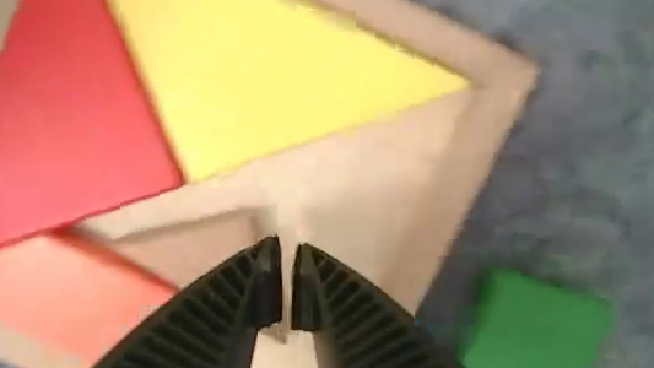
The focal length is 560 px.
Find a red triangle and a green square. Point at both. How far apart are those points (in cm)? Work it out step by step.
Red triangle: pixel (60, 107), depth ≈ 13.1 cm
Green square: pixel (534, 344), depth ≈ 14.3 cm
Difference across the image ≈ 13.0 cm
Depth difference = 14.3 - 13.1 = 1.2 cm
Straight-line distance = sqrt(difference across the image^2 + depth difference^2) = sqrt(13.0^2 + 1.2^2) = 13.1 cm
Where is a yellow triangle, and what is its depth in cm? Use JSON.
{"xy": [257, 76], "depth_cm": 13.2}
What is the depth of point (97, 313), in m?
0.137
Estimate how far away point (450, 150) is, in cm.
13.7
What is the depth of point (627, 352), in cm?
15.6
